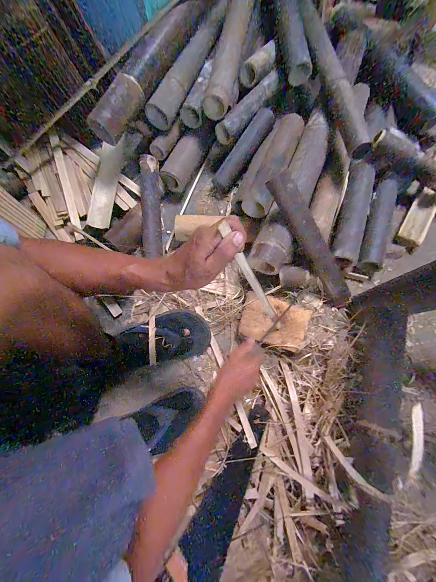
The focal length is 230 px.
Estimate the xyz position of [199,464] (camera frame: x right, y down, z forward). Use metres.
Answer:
(-0.042, 0.400, 0.533)

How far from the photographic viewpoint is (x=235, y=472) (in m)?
0.513

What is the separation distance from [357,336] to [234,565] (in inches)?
21.97

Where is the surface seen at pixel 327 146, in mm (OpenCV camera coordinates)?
(284, -372, 595)

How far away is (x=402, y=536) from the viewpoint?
48.4cm

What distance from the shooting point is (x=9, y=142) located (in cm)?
58.1

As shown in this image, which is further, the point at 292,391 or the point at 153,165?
the point at 153,165

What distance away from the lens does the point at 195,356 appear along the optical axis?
598mm

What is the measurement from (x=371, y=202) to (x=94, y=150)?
81.0 cm

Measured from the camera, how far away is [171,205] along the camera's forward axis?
0.703 m

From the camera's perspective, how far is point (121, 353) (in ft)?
1.809

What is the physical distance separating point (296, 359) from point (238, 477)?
29.3 centimetres

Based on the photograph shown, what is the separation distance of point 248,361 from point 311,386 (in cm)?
15.9

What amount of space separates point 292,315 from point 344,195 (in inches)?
14.34

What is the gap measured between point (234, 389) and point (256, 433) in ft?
0.350

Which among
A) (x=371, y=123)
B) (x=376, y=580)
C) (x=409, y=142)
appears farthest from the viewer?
(x=371, y=123)

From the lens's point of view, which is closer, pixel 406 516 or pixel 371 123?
pixel 406 516

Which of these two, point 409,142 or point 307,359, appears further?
point 409,142

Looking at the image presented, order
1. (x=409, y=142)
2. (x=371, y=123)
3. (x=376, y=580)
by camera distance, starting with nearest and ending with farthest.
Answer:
(x=376, y=580), (x=409, y=142), (x=371, y=123)

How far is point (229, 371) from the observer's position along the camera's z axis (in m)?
0.591

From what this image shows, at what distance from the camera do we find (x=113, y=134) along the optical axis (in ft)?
2.055

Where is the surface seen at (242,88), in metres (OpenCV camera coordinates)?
(0.070, -0.585, 0.668)

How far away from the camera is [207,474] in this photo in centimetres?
52.4
